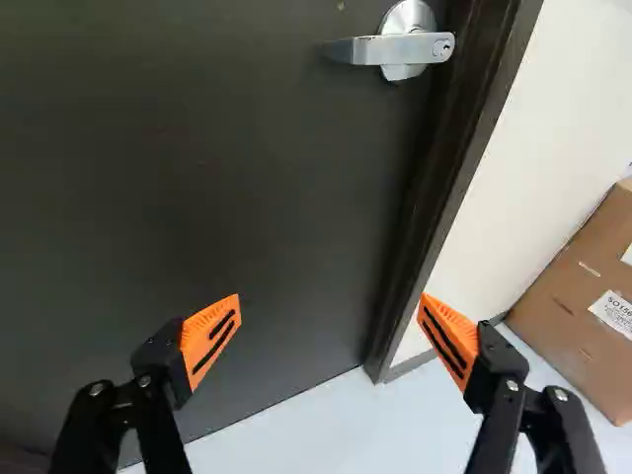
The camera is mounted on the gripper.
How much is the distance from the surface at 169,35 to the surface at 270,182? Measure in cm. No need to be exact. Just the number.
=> 17
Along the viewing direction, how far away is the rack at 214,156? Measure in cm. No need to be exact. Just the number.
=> not in view
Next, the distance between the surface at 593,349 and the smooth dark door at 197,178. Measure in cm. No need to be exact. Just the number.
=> 122
